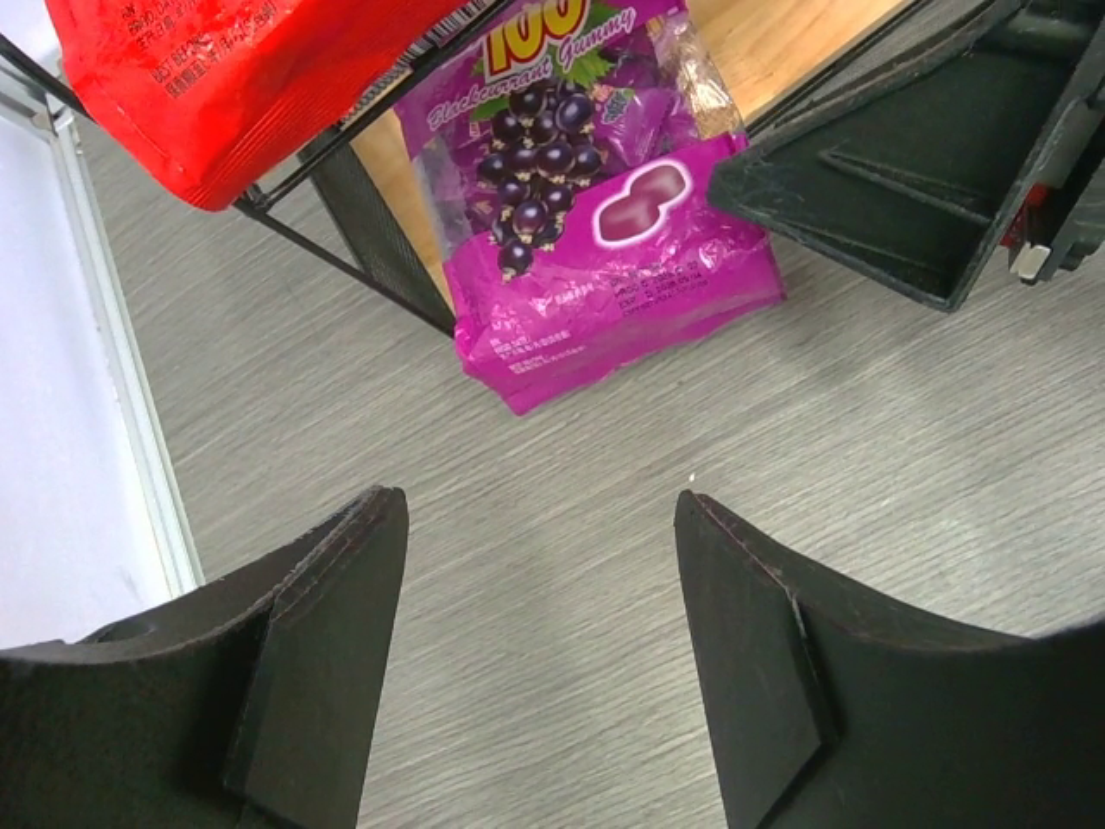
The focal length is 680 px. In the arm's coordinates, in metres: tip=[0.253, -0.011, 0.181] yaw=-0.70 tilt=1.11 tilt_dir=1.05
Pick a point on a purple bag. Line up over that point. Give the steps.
Purple bag: pixel (565, 142)
Where the gripper would land: (667, 528)
Gap right in the picture ~ -0.020 m
Gap up in the picture ~ 0.145 m
Picture right, in the arm's axes = (cos(yaw), sin(yaw)) = (cos(-0.70), sin(-0.70)) = (0.765, -0.644)
Picture up, in the arm's axes = (-sin(yaw), cos(yaw)) = (0.644, 0.765)
Move = gap right * picture right + gap up * picture up = -0.020 * (0.765, -0.644) + 0.145 * (0.644, 0.765) = (0.078, 0.124) m
New position = tip + move = (0.253, -0.011) + (0.078, 0.124) = (0.331, 0.113) m
Distance to move = sqrt(0.078**2 + 0.124**2) = 0.146 m
Lined up already (within 0.02 m)? 0.146 >= 0.02, so no
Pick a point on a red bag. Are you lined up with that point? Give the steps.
Red bag: pixel (213, 90)
Where the gripper would land: (667, 528)
Gap right in the picture ~ -0.063 m
Gap up in the picture ~ 0.088 m
Picture right, in the arm's axes = (cos(yaw), sin(yaw)) = (cos(-0.70), sin(-0.70)) = (0.765, -0.644)
Picture up, in the arm's axes = (-sin(yaw), cos(yaw)) = (0.644, 0.765)
Move = gap right * picture right + gap up * picture up = -0.063 * (0.765, -0.644) + 0.088 * (0.644, 0.765) = (0.008, 0.108) m
New position = tip + move = (0.253, -0.011) + (0.008, 0.108) = (0.261, 0.097) m
Distance to move = sqrt(0.008**2 + 0.108**2) = 0.108 m
Lined up (within 0.02 m)? 0.108 >= 0.02, so no
